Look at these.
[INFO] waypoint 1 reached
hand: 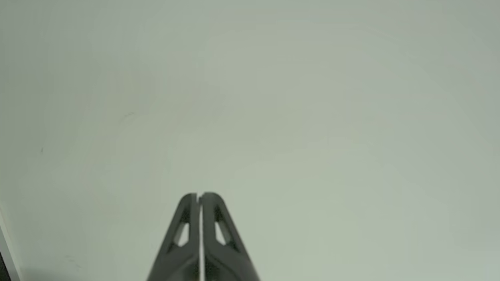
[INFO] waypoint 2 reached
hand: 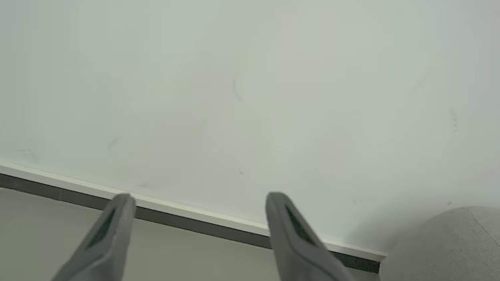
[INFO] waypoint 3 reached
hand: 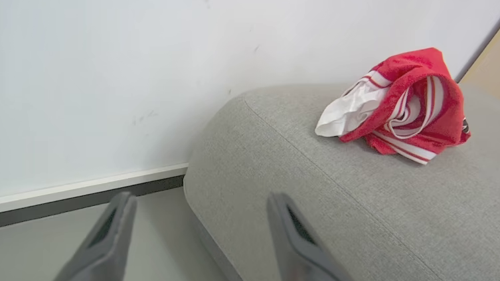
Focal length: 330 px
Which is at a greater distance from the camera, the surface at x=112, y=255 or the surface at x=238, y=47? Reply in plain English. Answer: Between the surface at x=238, y=47 and the surface at x=112, y=255, the one that lies farther from the camera is the surface at x=238, y=47.
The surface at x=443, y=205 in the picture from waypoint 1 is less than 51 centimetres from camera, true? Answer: Nope
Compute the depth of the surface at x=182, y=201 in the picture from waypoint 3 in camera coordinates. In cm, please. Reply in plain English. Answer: From where the picture was taken, the surface at x=182, y=201 in the picture from waypoint 3 is about 74.4 centimetres away.
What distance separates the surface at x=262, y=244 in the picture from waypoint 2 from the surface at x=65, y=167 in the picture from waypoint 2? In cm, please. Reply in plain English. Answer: The distance of the surface at x=262, y=244 in the picture from waypoint 2 from the surface at x=65, y=167 in the picture from waypoint 2 is about 50.7 centimetres.
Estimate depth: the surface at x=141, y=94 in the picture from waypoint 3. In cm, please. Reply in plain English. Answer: The depth of the surface at x=141, y=94 in the picture from waypoint 3 is 56.2 centimetres.
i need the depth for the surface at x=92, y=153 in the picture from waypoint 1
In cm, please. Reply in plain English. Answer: Along the camera's viewing axis, the surface at x=92, y=153 in the picture from waypoint 1 is 59.2 centimetres out.
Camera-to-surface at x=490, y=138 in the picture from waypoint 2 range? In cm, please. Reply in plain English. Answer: The surface at x=490, y=138 in the picture from waypoint 2 has a depth from the camera of 72.7 centimetres.
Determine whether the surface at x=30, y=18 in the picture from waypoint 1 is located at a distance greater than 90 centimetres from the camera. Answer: Nope
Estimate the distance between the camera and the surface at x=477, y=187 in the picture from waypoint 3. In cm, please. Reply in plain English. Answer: The distance between the lens and the surface at x=477, y=187 in the picture from waypoint 3 is 45.8 centimetres.
